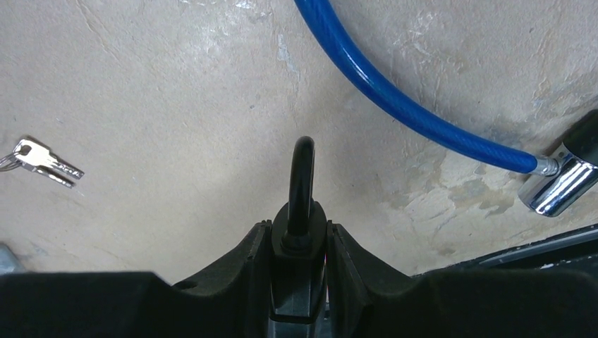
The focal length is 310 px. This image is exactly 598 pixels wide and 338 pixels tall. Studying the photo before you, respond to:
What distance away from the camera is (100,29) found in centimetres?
14.7

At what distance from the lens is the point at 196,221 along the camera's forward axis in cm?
25.5

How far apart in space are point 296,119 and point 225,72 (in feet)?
0.150

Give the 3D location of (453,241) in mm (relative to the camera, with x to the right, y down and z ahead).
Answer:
(122, 55, 248)

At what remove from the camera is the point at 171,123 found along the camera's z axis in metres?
0.185

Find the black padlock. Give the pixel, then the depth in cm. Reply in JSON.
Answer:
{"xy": [299, 233], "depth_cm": 12.1}

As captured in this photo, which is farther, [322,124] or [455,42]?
[322,124]

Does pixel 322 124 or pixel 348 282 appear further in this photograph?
pixel 322 124

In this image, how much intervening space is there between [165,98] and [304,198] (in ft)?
0.359

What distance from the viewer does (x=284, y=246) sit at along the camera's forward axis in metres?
0.123

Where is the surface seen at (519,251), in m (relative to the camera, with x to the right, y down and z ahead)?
(0.178, 0.065, 0.251)

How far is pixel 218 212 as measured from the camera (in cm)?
24.4

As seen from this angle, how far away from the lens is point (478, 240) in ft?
0.803

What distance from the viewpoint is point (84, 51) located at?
0.156 meters

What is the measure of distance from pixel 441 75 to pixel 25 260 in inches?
17.46

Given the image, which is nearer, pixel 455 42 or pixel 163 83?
pixel 455 42

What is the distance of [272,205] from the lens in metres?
0.233

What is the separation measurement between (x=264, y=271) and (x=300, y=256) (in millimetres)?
29
